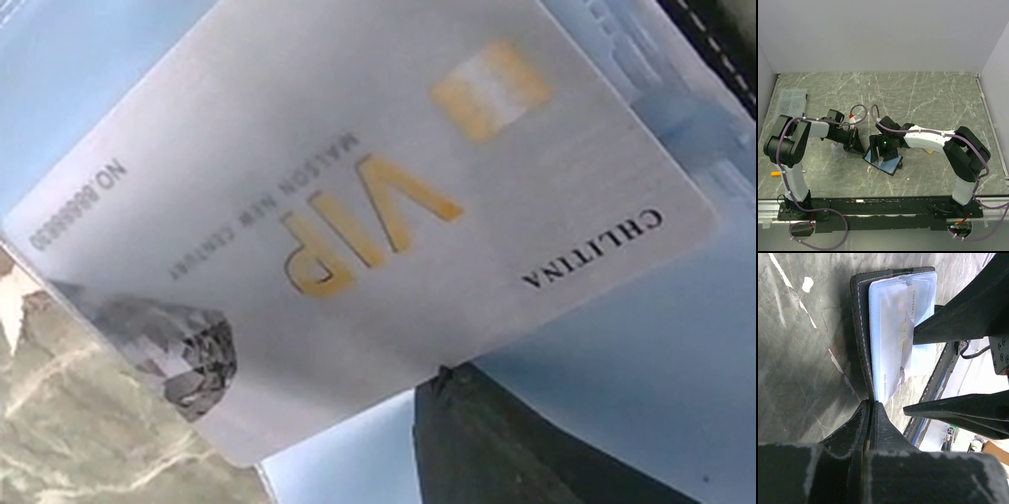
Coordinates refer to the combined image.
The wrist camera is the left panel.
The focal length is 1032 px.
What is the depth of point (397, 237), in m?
0.129
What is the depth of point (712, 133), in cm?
11.2
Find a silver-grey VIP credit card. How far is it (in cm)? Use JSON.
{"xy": [352, 178], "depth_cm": 12.7}
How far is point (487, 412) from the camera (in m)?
0.111
